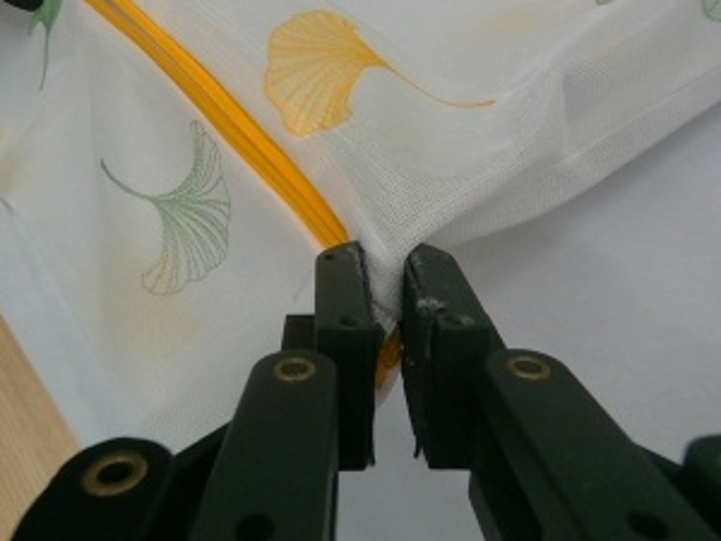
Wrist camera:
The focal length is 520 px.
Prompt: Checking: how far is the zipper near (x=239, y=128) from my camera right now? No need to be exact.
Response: About 15 cm.

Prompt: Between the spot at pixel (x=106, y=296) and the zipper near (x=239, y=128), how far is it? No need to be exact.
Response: About 8 cm.

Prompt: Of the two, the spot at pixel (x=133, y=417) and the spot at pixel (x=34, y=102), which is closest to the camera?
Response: The spot at pixel (x=133, y=417).

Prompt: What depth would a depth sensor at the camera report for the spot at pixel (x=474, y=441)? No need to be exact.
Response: About 8 cm.

